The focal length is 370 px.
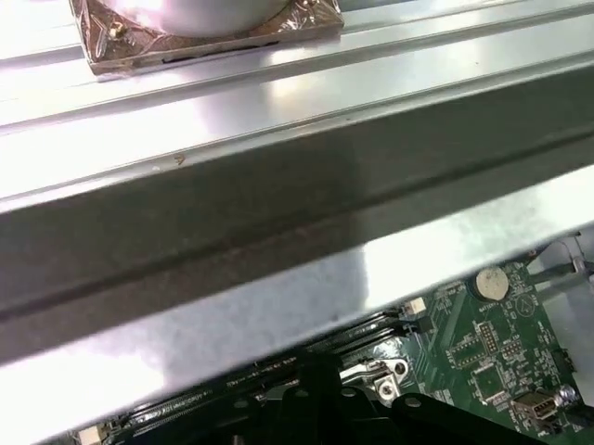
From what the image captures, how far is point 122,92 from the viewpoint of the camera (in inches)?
8.22

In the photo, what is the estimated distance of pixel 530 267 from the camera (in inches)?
9.14

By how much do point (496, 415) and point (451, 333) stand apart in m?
0.049

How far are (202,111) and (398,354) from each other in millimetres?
174

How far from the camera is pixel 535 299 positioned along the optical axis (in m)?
0.212

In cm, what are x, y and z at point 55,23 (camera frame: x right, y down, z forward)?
(-13.9, -11.8, 21.0)

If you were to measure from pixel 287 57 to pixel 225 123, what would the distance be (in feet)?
0.201

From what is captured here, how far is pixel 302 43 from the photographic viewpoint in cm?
23.7

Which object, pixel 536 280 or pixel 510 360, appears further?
pixel 536 280

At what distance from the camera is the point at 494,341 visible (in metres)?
0.202

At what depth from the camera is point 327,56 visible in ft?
0.778

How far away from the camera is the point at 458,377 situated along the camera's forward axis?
0.636 ft

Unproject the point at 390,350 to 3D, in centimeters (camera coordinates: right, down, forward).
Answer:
(4.9, 6.4, 18.9)

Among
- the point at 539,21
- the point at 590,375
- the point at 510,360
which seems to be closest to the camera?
the point at 510,360

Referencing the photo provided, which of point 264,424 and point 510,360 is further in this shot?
point 510,360

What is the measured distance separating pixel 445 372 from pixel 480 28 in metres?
0.236

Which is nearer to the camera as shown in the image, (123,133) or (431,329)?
(431,329)

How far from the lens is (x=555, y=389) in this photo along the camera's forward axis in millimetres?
203

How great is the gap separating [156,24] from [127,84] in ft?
0.126

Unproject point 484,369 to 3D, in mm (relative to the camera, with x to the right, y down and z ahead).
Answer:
(102, 77, 198)

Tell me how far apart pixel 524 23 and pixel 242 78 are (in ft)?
0.704

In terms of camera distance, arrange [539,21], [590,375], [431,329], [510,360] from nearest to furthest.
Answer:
[431,329]
[510,360]
[590,375]
[539,21]

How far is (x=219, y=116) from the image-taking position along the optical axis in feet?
0.712
